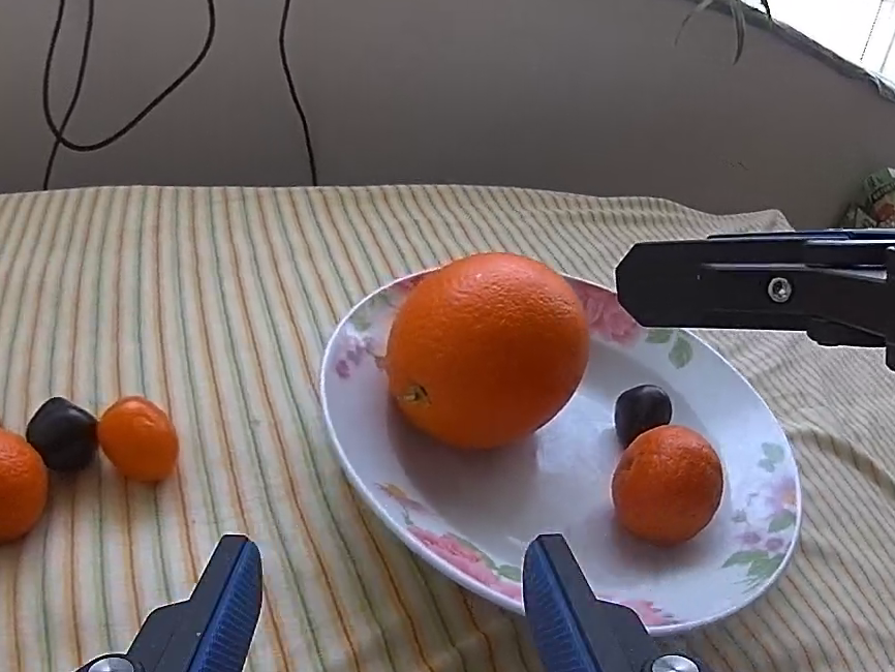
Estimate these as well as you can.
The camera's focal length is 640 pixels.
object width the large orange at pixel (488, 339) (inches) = 2.6
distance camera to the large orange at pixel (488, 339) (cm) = 18.9
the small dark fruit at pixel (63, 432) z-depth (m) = 0.185
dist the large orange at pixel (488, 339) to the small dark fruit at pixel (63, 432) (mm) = 137
